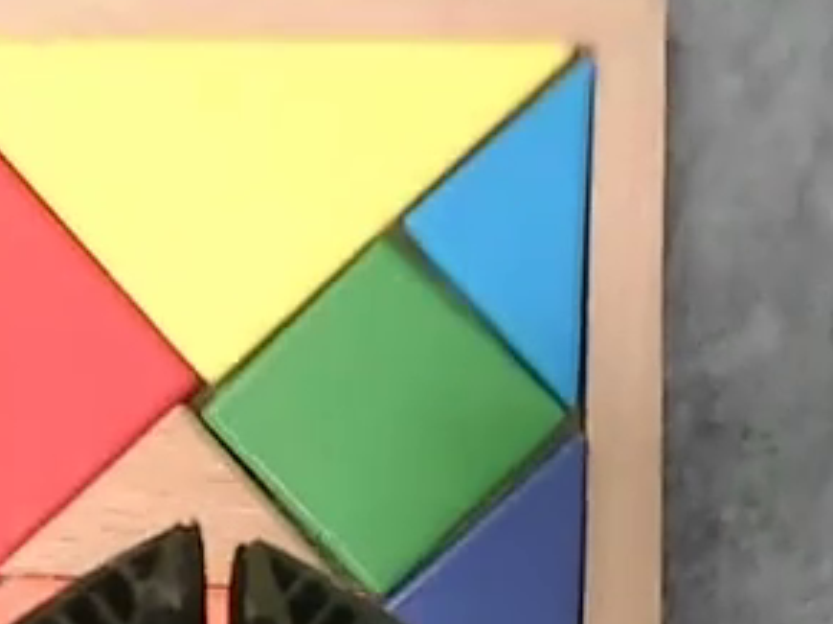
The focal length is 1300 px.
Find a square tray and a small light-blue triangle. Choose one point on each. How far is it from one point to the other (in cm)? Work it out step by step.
Square tray: pixel (231, 7), depth ≈ 19.4 cm
Small light-blue triangle: pixel (515, 234), depth ≈ 18.4 cm
Difference in the image plane ≈ 5.3 cm
Depth difference = 19.4 − 18.4 = 1.0 cm
Total distance = √(difference in the image plane² + depth difference²) = √(5.3² + 1.0²) = 5.4 cm
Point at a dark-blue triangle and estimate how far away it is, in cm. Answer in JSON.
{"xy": [515, 590], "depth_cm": 17.9}
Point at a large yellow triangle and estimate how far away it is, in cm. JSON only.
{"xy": [231, 162], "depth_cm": 19.0}
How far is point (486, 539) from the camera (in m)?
0.180
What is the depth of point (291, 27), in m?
0.192
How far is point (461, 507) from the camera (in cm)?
18.1
